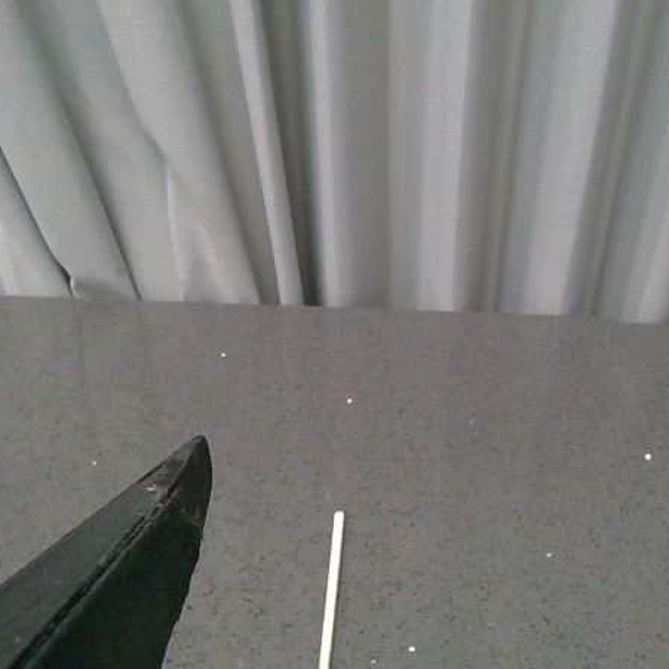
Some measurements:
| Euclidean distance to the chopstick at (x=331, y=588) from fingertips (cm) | 33.4 |
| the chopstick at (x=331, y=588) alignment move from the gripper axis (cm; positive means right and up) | (-5.0, -28.1) |
